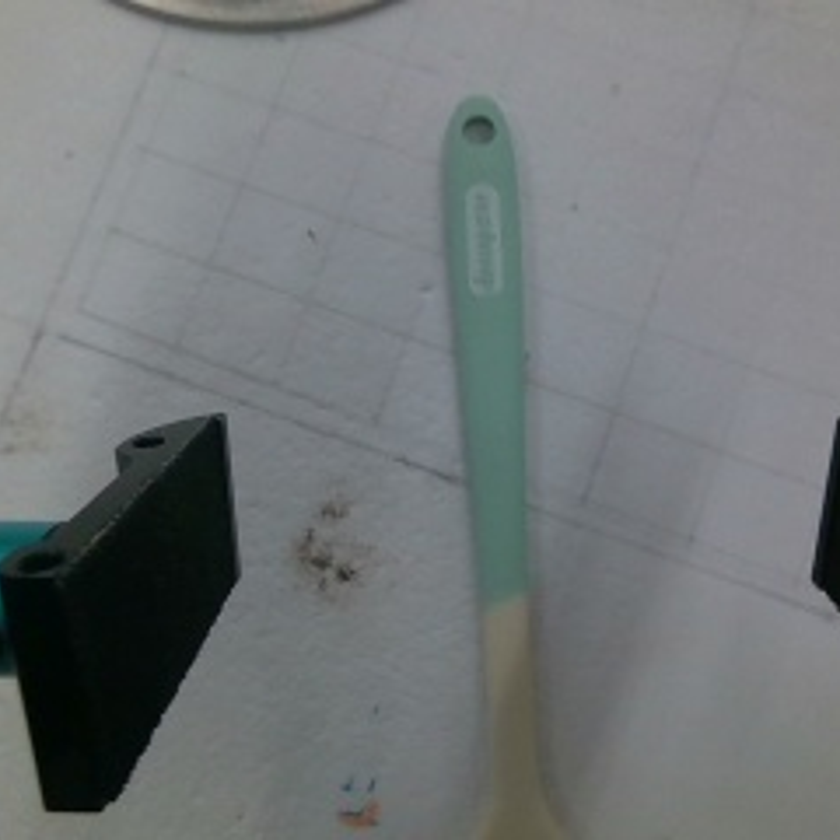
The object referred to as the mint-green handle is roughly 10.9 cm long.
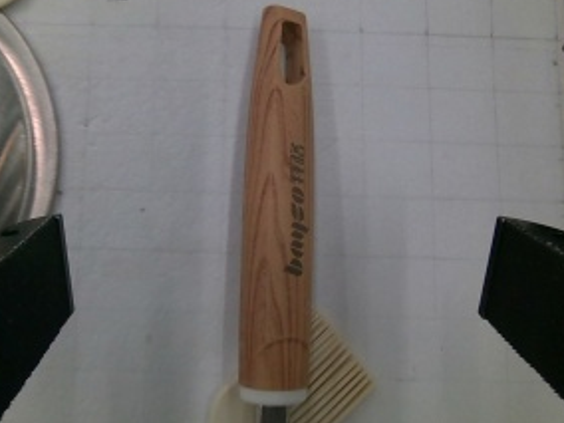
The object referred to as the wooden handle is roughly 11.9 cm long.
